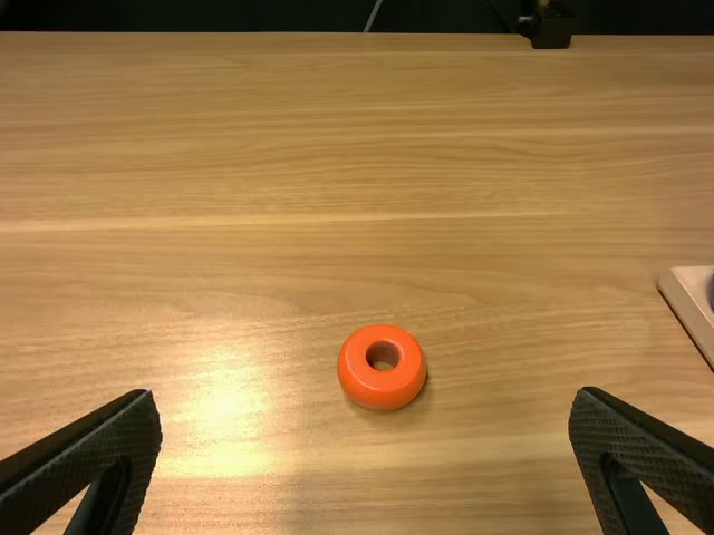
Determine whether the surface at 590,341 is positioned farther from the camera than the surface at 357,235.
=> No.
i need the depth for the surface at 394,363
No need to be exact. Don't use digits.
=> Twenty-two centimetres.
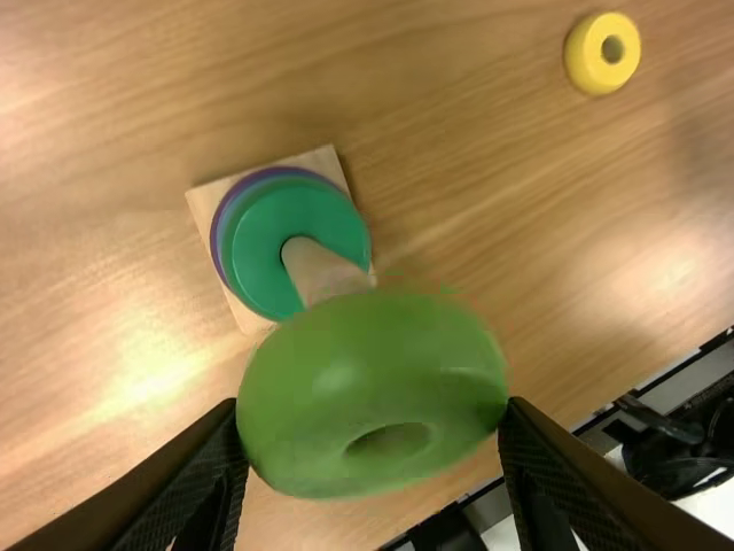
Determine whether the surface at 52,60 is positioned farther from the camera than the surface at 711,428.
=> No.
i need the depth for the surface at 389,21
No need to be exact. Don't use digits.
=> Twenty-six centimetres.
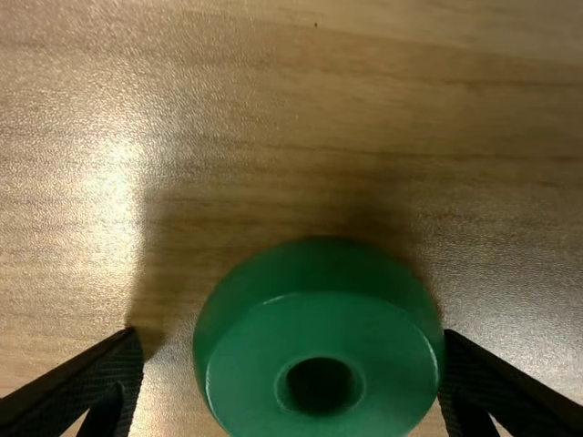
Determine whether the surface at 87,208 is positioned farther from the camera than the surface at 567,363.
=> No.
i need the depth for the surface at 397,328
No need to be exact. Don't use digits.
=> Seven centimetres.
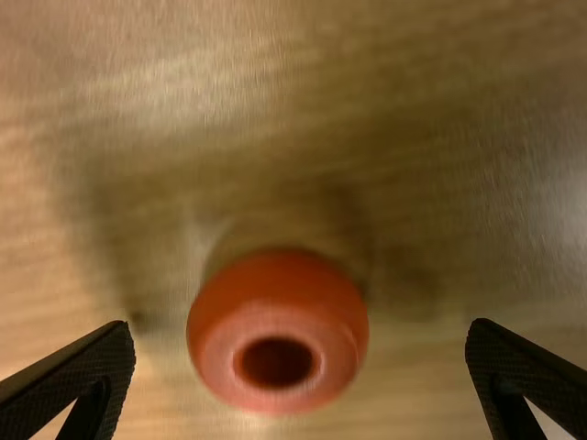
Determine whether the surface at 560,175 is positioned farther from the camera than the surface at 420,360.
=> No.
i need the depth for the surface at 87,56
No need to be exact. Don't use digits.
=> Seven centimetres.
